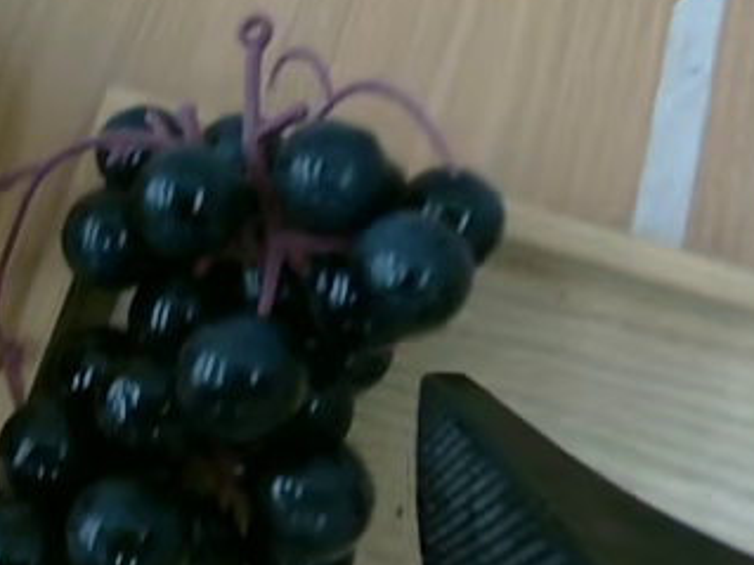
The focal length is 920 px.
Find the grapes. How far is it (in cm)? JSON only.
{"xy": [237, 369], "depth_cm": 14.4}
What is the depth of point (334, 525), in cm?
15.2
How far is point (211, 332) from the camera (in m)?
0.15
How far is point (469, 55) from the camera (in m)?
0.23
